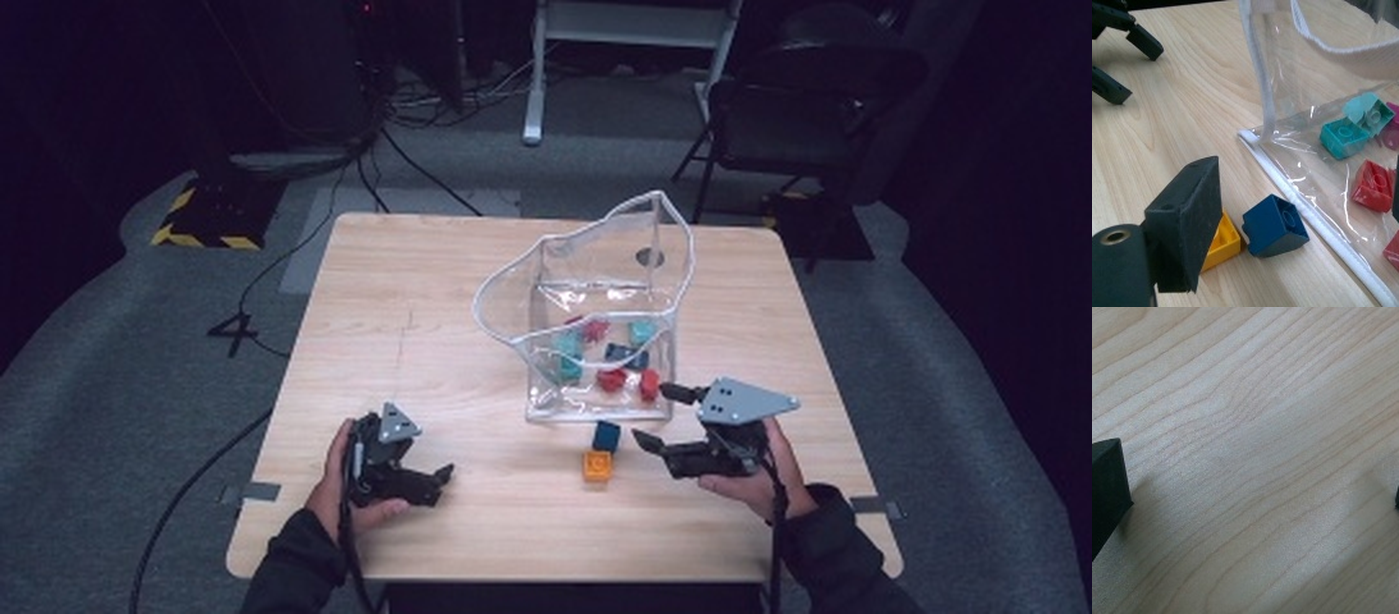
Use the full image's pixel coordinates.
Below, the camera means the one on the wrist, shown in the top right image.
The dark blue brick located at x=1274, y=225 is approximately 4cm in width.
